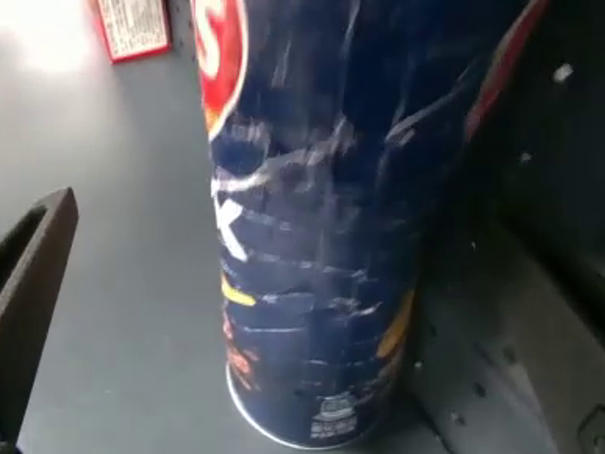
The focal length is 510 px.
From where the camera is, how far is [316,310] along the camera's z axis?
0.119 m

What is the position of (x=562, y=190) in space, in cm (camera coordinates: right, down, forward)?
(5.8, -0.8, 12.5)

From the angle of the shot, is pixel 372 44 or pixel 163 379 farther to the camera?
pixel 163 379

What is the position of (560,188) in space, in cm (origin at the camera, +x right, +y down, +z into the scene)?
(5.8, -0.9, 12.5)

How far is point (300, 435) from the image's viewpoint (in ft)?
0.597

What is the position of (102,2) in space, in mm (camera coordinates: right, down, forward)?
(-131, -147, 320)

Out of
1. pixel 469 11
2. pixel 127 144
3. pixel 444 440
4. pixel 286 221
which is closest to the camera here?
pixel 469 11

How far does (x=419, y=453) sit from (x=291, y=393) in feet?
0.283

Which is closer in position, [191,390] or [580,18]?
[580,18]

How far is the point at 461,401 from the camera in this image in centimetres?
19.0

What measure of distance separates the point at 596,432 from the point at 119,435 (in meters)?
0.176

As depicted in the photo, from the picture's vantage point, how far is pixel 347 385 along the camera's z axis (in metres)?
0.152

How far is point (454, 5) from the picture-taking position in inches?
2.68

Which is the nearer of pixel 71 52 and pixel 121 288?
pixel 121 288

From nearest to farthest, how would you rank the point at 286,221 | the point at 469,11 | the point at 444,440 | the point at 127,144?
the point at 469,11
the point at 286,221
the point at 444,440
the point at 127,144

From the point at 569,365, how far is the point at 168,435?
164 mm

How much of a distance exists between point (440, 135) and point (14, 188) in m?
0.272

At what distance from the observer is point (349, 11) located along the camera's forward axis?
0.067 m

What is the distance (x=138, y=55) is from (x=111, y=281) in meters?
0.184

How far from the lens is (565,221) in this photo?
0.415ft

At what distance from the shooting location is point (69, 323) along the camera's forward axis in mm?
231

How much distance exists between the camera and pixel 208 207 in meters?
0.288

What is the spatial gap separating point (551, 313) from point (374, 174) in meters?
0.042
